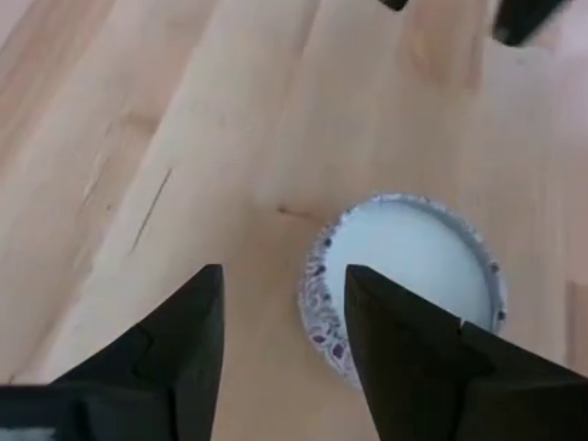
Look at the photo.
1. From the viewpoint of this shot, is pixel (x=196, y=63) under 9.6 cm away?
Nope
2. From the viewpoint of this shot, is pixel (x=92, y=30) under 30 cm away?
Yep
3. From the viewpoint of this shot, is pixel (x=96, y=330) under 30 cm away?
Yep
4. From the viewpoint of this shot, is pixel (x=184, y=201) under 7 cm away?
Nope
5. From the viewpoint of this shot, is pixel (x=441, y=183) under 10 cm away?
Nope
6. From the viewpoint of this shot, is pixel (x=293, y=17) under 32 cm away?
Yep
